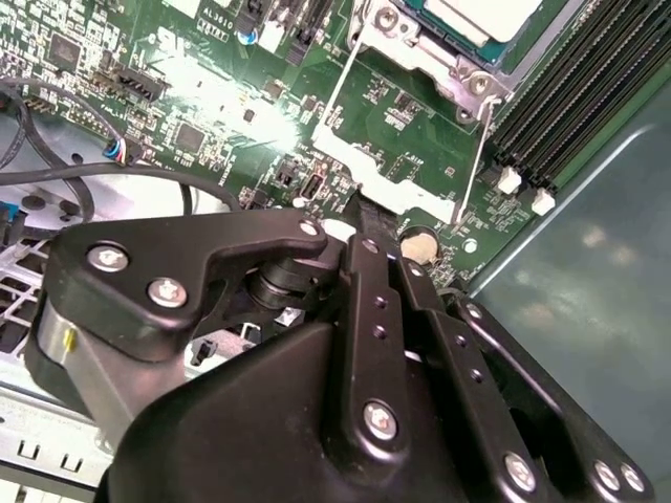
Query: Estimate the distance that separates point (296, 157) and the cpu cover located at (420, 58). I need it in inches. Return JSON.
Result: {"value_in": 3}
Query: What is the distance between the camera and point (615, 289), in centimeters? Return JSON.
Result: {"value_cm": 21}
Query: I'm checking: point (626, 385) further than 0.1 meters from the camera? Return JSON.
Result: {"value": true}
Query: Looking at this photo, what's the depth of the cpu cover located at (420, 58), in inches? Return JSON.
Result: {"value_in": 6}
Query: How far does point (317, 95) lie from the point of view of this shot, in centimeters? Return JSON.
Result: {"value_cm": 18}
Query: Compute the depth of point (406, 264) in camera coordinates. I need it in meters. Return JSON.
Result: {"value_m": 0.13}
